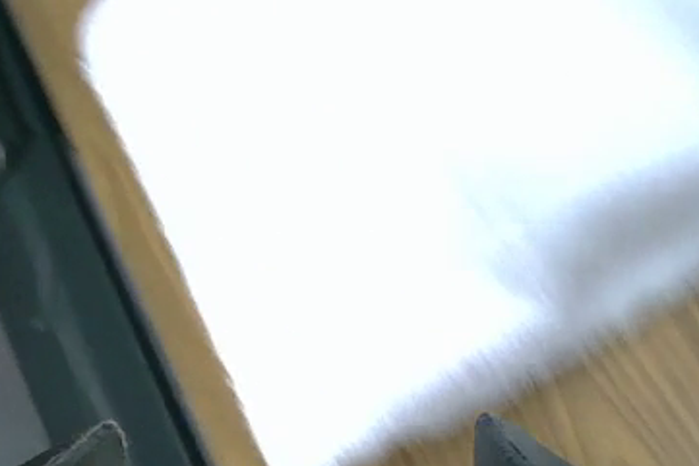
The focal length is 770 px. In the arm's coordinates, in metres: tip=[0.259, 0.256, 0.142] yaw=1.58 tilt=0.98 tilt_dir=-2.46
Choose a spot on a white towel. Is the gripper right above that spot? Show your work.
White towel: at (475, 120)
Where the gripper would land: (537, 359)
Offset right in the image ≈ -0.020 m
Offset up in the image ≈ 0.068 m
Image right, in the arm's axes = (cos(yaw), sin(yaw)) = (cos(1.58), sin(1.58)) = (-0.009, 1.000)
Image up, in the arm's axes = (-sin(yaw), cos(yaw)) = (-1.000, -0.009)
Move = offset right × image right + offset up × image up = -0.020 × (-0.009, 1.000) + 0.068 × (-1.000, -0.009) = (-0.068, -0.021) m
New position = tip + move = (0.259, 0.256) + (-0.068, -0.021) = (0.191, 0.235) m
Length of the move = √((-0.068)² + (-0.021)²) = 0.071 m
Lined up (within 0.02 m)? 0.071 ≥ 0.02, so no
